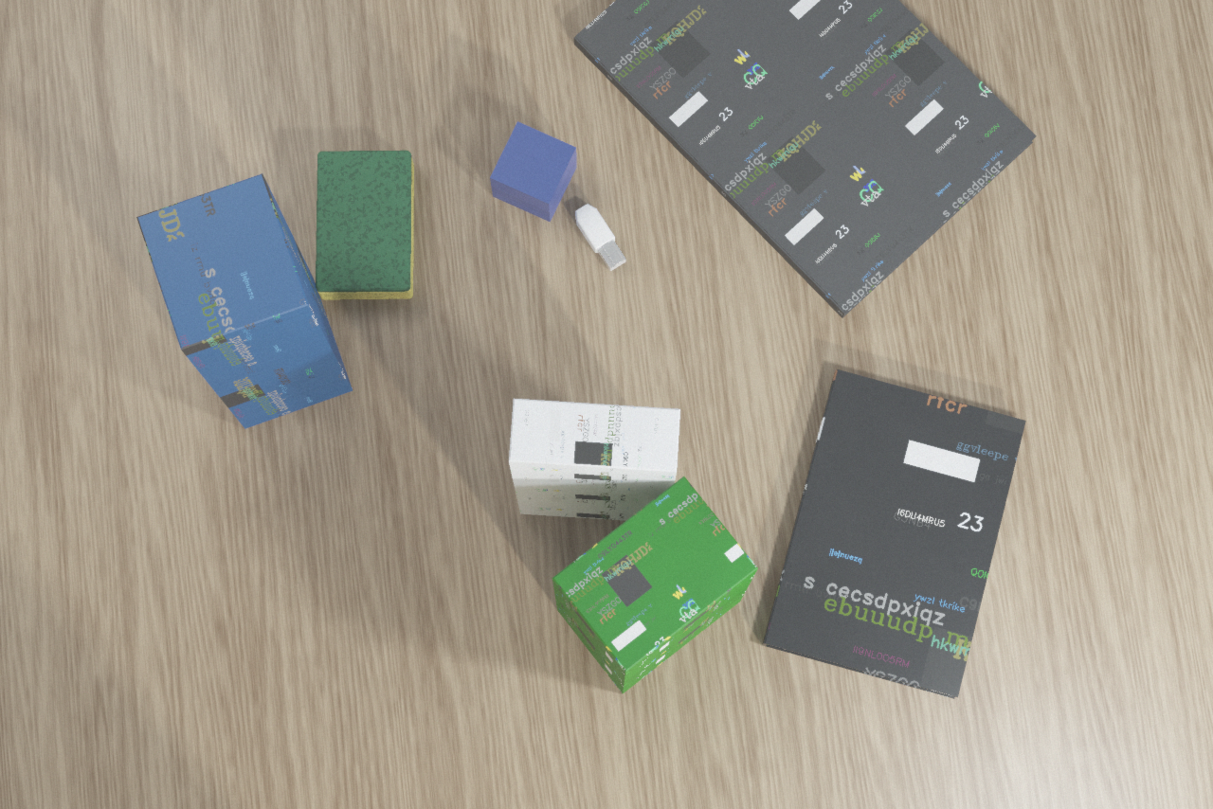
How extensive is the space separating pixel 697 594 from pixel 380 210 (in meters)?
0.343

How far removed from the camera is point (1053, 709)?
1.352 m

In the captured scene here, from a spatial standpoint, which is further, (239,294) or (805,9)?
(805,9)

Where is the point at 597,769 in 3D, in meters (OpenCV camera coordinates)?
(-0.005, 0.219, 1.344)

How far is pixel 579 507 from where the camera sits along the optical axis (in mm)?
1333

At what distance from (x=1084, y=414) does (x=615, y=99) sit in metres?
0.354

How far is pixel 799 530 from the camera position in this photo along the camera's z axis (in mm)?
1359

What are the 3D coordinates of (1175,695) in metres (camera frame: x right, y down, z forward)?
(0.343, 0.176, 1.354)

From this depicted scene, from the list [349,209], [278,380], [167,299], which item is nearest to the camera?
[167,299]

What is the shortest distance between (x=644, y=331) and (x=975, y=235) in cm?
21.7

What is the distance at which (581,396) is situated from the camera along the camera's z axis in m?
1.390

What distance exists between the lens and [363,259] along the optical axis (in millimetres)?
1380

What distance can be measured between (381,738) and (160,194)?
36.9cm

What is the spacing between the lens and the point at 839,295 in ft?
4.559

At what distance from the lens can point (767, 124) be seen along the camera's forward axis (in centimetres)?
141.2

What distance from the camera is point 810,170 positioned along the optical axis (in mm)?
1406

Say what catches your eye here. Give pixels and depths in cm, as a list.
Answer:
- block (534,171): 137.7 cm
- plug (599,236): 139.8 cm

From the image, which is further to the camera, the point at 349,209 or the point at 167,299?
the point at 349,209
